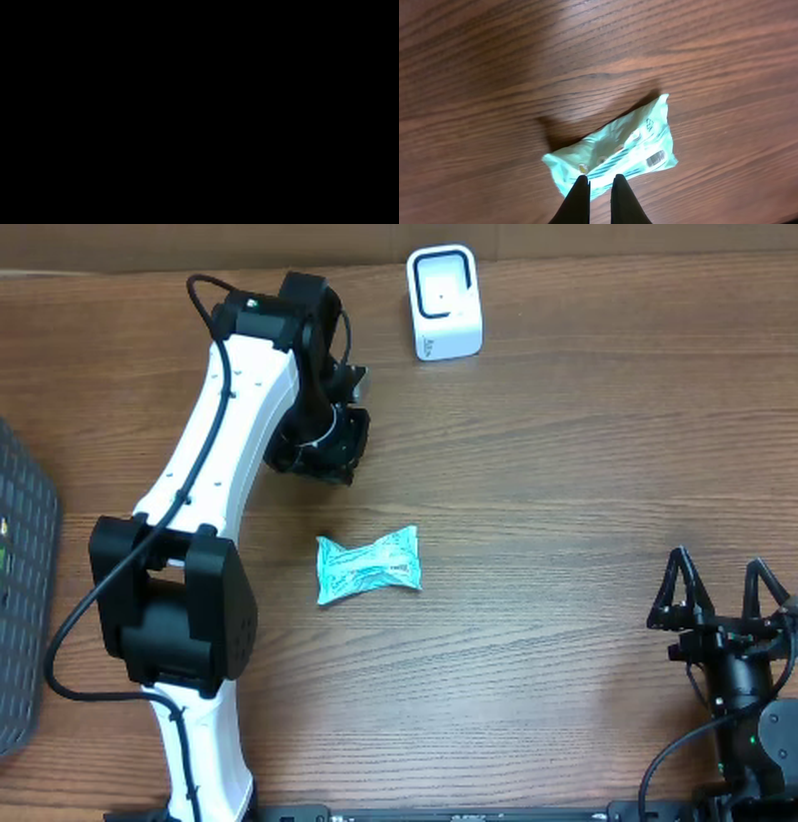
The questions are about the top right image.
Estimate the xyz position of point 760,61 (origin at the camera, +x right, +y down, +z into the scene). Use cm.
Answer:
(16.3, -5.1, 21.6)

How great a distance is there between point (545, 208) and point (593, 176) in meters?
0.101

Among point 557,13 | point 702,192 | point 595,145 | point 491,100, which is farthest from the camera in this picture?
point 702,192

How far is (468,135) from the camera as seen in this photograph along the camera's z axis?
19.8cm

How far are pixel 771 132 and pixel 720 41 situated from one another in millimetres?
154

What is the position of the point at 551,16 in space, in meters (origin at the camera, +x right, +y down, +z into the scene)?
(-0.036, -0.073, 0.164)

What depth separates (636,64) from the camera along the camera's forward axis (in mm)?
194

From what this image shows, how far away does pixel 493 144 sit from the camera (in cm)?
20.8

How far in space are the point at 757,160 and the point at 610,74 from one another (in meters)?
0.245

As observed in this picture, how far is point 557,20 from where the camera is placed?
0.167 m

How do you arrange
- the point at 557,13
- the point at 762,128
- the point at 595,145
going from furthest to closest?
the point at 762,128
the point at 595,145
the point at 557,13

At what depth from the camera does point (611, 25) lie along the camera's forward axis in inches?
6.90

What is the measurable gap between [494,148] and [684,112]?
196 millimetres

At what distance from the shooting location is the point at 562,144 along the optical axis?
221 mm

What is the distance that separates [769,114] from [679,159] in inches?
4.62

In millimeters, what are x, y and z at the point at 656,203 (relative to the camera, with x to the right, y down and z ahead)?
(78, 125, 295)

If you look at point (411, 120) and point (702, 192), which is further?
point (702, 192)

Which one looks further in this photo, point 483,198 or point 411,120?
point 483,198

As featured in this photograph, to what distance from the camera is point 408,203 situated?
22.3 cm

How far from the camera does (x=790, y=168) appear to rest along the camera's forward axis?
0.312m

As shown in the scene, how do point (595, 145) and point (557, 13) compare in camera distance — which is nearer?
point (557, 13)

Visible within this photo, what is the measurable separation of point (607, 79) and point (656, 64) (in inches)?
1.86

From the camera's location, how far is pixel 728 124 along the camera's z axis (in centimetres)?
24.9
